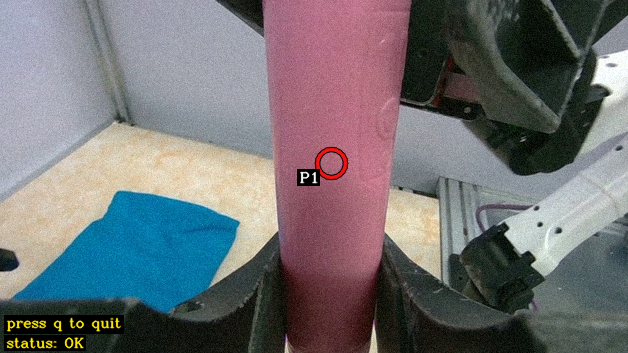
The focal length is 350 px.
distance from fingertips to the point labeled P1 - 2.8 inches.
